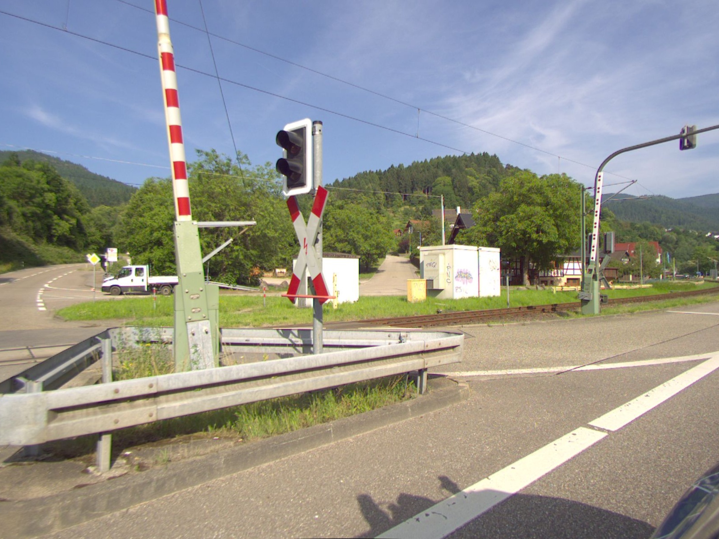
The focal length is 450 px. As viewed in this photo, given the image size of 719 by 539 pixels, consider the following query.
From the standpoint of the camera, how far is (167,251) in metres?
42.8

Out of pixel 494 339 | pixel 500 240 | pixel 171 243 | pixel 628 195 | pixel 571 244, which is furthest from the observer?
pixel 571 244

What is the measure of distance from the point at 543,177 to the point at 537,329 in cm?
3998

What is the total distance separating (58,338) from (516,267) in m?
52.9

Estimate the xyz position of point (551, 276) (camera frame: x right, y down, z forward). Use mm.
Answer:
(24146, 908, 56854)

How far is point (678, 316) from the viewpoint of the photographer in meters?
15.3

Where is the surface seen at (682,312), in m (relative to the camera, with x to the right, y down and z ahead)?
(11.99, 1.53, 16.91)

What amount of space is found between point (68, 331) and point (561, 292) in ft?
96.3

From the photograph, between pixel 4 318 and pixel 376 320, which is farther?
pixel 4 318

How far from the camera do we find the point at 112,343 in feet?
18.9

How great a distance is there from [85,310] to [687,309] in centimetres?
2350

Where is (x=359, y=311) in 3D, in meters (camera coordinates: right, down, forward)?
(-0.02, 1.56, 17.15)

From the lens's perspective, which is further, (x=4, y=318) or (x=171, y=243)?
(x=171, y=243)

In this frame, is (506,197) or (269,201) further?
(506,197)

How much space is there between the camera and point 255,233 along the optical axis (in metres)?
36.8

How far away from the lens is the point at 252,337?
9622 mm

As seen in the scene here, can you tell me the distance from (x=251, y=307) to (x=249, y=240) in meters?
18.8

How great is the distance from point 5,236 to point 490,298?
85.9m

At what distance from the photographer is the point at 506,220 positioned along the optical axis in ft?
151

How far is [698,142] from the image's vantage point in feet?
48.9

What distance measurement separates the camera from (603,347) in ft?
29.0

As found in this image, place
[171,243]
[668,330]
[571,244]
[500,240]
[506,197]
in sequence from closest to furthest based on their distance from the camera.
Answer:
[668,330], [171,243], [500,240], [506,197], [571,244]

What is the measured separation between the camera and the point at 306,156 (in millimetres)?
4804
